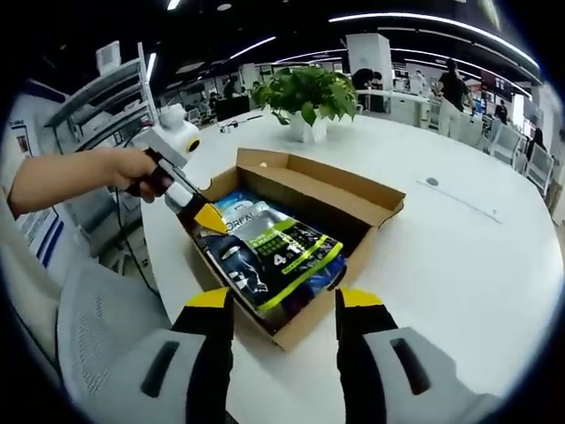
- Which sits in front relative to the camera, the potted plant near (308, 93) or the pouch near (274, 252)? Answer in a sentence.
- I'd say the pouch.
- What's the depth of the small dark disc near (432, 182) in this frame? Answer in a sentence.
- The small dark disc near (432, 182) sits about 36.0 centimetres away.
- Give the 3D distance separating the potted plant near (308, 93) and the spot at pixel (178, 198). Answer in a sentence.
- It's about 50.5 centimetres.
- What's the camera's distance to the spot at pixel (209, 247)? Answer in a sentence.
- It's 22.4 centimetres away.
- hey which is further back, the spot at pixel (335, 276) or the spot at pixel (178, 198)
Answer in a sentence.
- The spot at pixel (178, 198) is deeper.
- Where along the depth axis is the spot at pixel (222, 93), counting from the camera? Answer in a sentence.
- It's roughly 527.9 centimetres from the lens.
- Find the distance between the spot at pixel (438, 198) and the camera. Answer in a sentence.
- The spot at pixel (438, 198) sits about 31.4 centimetres away.
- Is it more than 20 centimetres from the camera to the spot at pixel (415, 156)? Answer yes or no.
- yes
